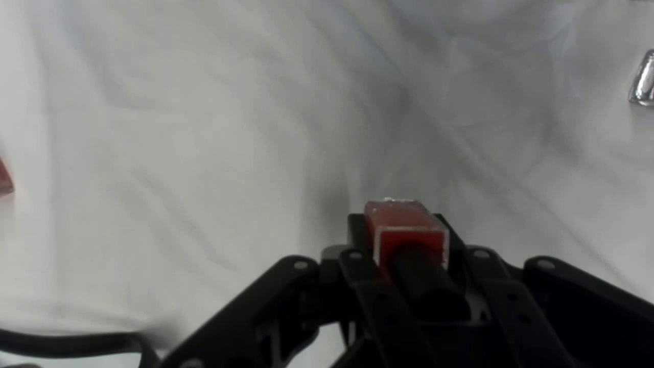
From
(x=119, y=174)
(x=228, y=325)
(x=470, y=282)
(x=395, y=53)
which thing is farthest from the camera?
(x=119, y=174)

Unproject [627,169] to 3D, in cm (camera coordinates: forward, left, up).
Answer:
(20.0, -15.9, 0.9)

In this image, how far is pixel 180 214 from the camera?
21.9cm

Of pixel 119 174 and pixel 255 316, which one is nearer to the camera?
pixel 255 316

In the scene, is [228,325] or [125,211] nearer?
[228,325]

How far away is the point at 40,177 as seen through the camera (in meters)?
0.22

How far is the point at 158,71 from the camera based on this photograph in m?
0.20

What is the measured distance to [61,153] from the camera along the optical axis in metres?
0.21

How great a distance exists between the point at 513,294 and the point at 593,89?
0.15m

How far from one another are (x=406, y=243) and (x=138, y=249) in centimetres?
16.9

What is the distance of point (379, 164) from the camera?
20.7 centimetres

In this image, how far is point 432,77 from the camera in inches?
7.72

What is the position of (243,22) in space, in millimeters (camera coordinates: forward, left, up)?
(195, 45, 86)

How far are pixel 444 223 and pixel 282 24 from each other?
12.9 cm

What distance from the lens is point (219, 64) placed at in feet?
0.66

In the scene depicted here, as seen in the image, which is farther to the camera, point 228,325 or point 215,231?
point 215,231

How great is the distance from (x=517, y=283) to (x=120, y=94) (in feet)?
0.69

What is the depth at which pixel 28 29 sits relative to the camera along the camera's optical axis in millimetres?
200

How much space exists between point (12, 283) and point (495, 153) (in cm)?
29.9

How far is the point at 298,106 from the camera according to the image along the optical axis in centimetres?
20.2

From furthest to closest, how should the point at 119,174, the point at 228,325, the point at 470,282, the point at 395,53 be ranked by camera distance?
the point at 119,174 → the point at 395,53 → the point at 470,282 → the point at 228,325

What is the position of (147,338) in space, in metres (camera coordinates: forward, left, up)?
(0.237, 0.115, -0.096)

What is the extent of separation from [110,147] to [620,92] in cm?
27.5
